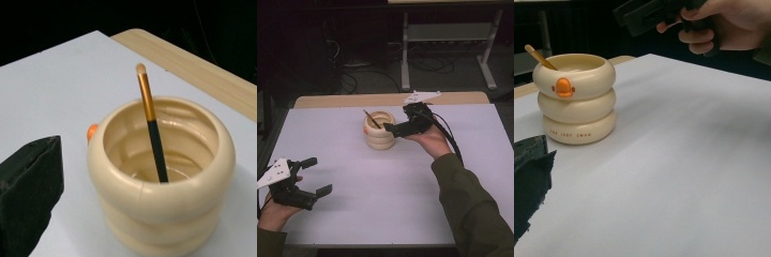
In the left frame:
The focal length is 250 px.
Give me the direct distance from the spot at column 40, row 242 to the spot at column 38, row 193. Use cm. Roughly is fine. Approximately 18 cm.
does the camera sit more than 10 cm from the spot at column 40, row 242 yes
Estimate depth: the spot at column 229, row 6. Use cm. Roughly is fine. Maybe 113 cm.
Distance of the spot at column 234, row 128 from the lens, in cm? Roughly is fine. Roughly 30 cm from the viewpoint.
